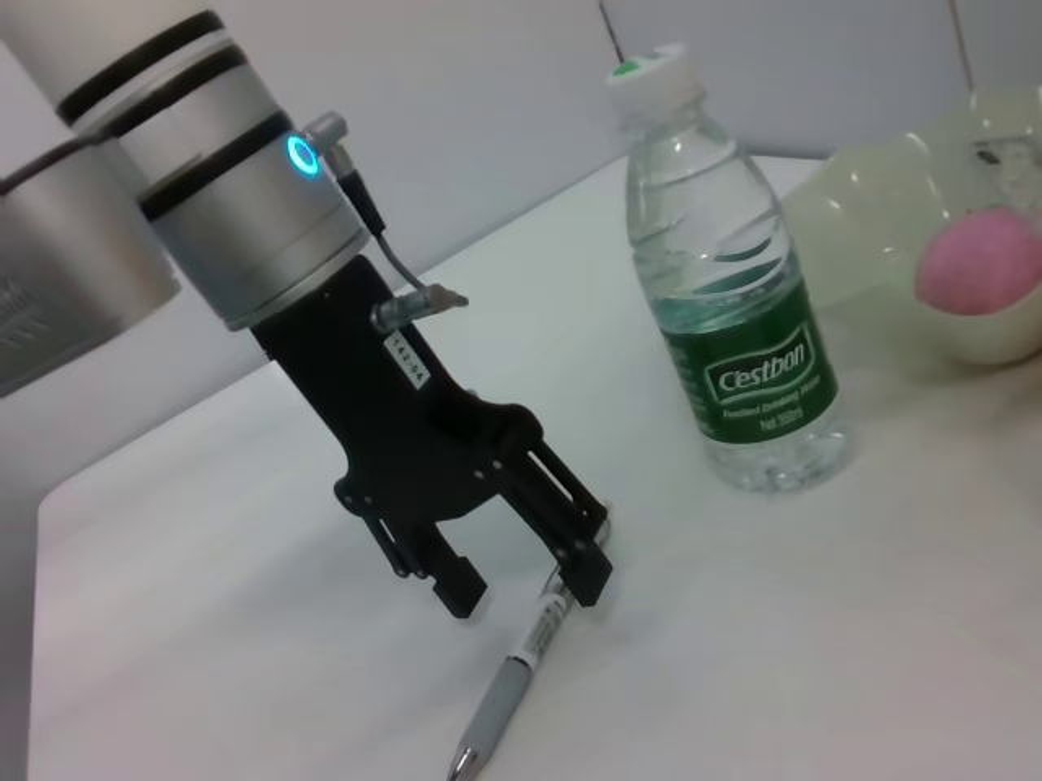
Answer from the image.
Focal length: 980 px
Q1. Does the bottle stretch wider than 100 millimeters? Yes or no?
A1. no

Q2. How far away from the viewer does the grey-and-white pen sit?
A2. 359 millimeters, roughly.

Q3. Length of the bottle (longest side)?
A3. Roughly 176 millimeters.

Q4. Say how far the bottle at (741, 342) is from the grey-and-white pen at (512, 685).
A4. Around 151 millimeters.

